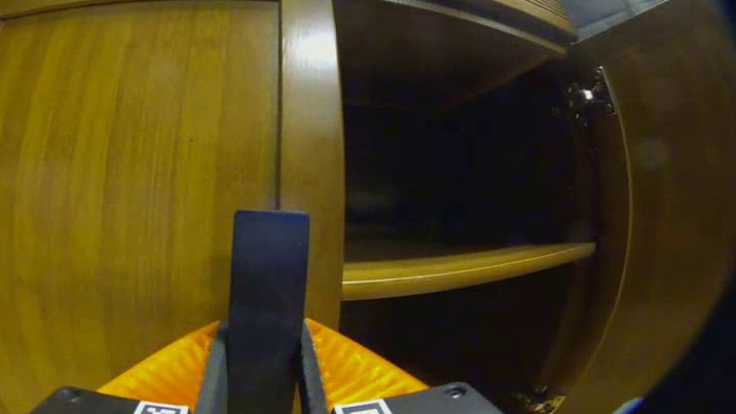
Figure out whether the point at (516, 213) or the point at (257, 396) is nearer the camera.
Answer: point at (257, 396)
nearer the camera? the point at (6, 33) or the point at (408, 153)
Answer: point at (6, 33)
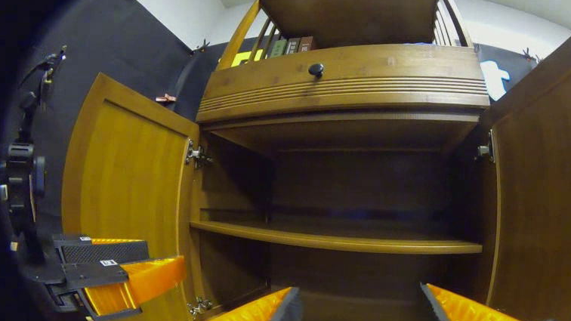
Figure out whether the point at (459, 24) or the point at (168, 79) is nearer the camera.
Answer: point at (459, 24)
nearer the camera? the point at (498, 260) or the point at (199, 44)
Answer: point at (498, 260)
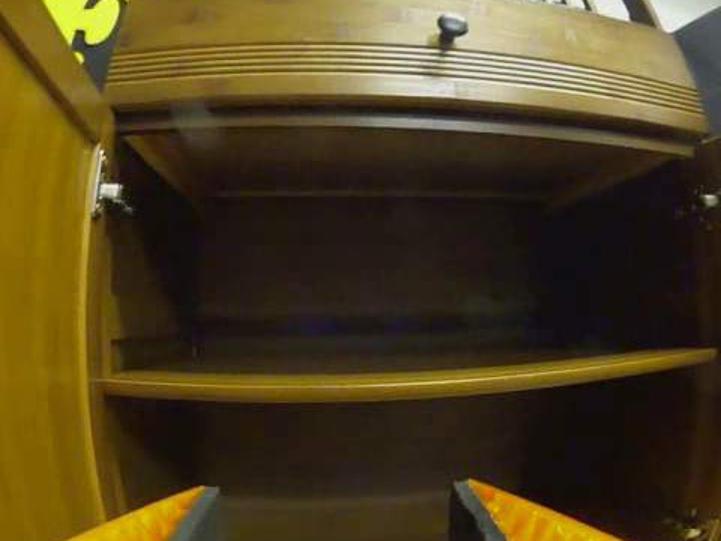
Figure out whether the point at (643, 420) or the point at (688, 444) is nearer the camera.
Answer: point at (688, 444)
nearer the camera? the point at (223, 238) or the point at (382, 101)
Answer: point at (382, 101)
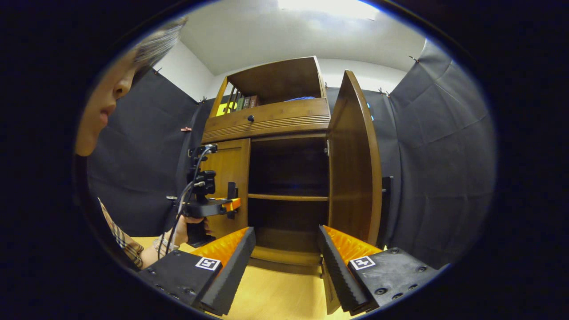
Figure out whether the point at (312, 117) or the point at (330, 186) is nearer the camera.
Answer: point at (330, 186)
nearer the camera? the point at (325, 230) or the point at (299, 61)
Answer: point at (325, 230)
